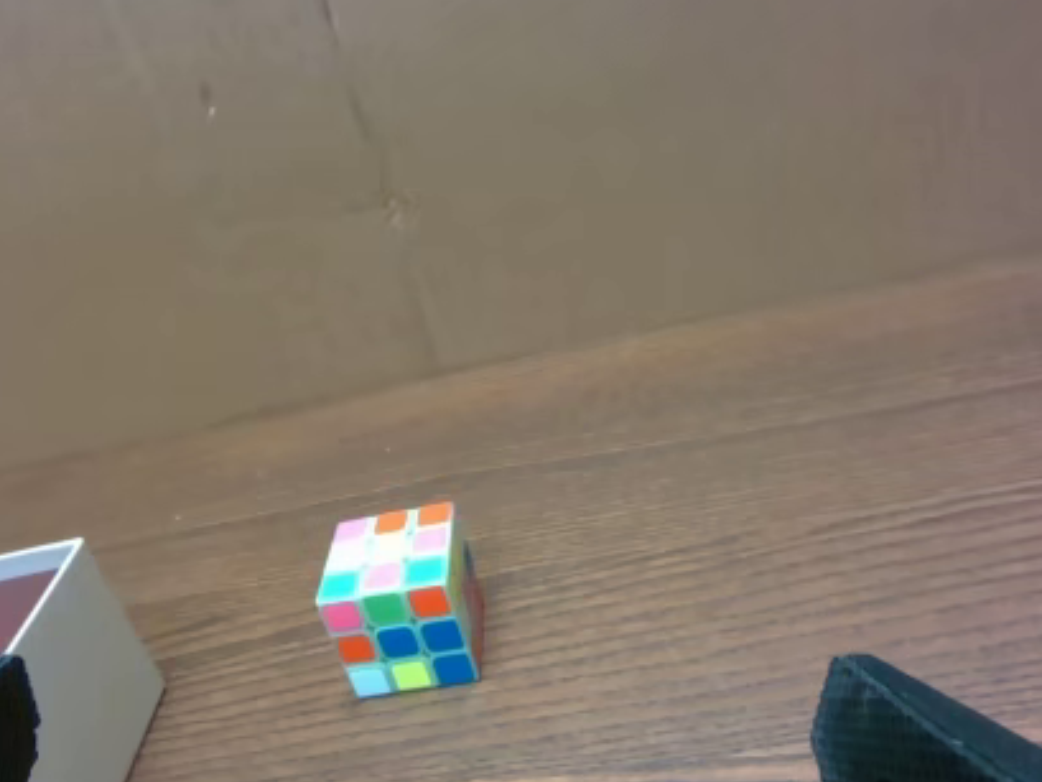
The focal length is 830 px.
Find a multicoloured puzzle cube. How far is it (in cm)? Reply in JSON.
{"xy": [401, 594], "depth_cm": 33.1}
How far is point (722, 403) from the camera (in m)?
0.489
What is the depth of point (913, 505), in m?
0.366
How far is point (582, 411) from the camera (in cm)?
52.8
